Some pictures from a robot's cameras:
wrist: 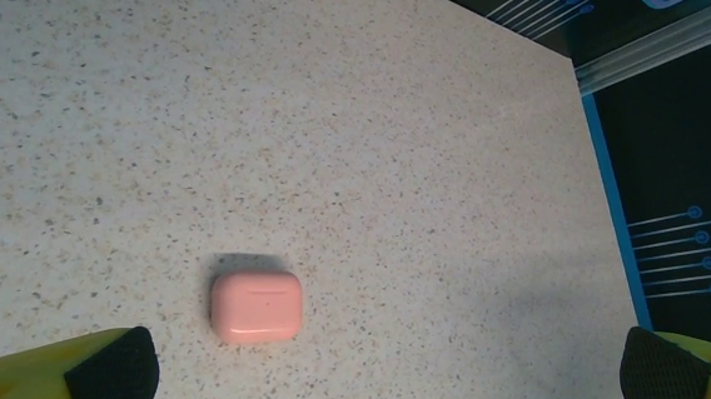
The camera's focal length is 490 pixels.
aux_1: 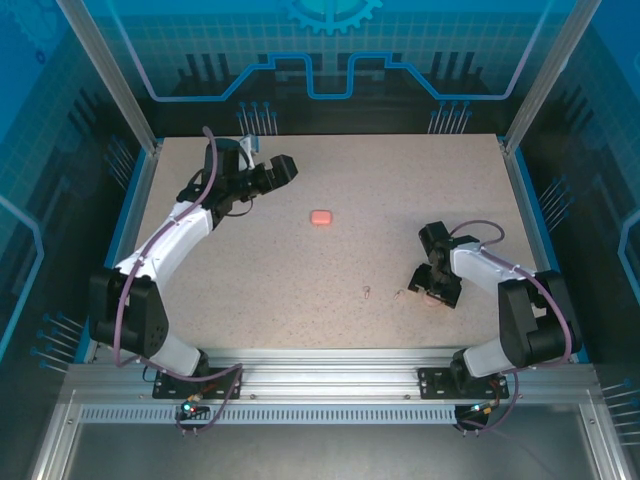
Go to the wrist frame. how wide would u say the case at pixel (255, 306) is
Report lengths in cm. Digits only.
5.8

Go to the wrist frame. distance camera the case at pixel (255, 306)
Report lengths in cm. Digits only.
29.7

